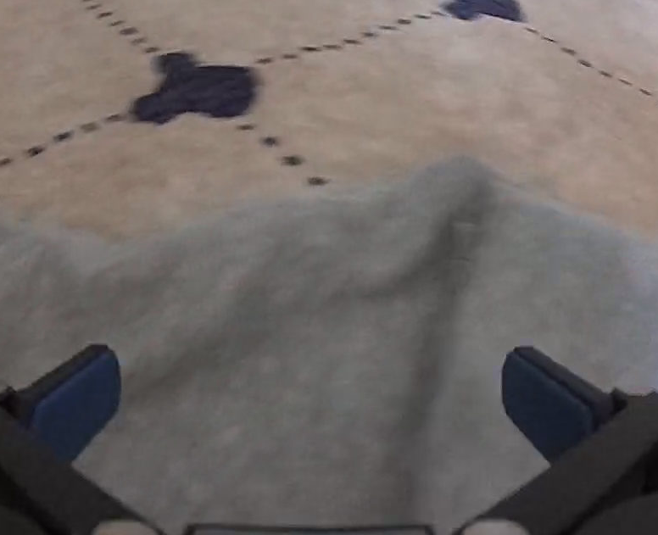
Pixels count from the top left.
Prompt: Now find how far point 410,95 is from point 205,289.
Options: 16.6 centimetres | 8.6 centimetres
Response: 16.6 centimetres

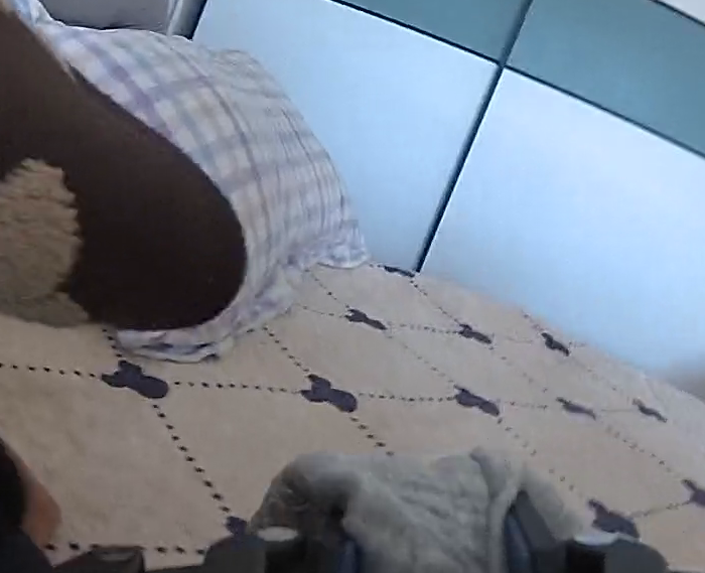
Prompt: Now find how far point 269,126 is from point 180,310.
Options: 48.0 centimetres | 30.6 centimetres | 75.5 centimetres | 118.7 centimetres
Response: 75.5 centimetres

